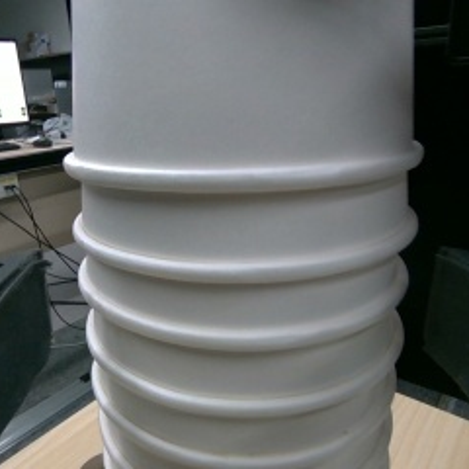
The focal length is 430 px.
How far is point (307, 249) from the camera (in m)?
0.064
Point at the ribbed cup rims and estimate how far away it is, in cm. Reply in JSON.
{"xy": [245, 294], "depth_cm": 6.5}
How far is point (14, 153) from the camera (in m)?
1.304
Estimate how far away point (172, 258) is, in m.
0.066
